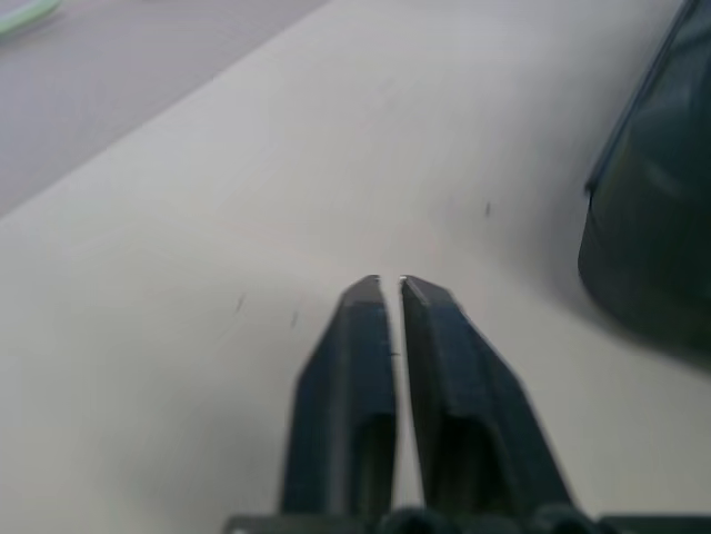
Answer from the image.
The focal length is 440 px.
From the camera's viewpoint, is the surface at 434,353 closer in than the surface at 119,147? yes
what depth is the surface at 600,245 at 12.6 cm
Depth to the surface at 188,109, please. 22.4 cm
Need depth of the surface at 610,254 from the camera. 12.3 cm
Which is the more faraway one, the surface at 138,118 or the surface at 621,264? the surface at 138,118
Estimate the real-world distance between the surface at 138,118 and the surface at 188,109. 2.6 cm
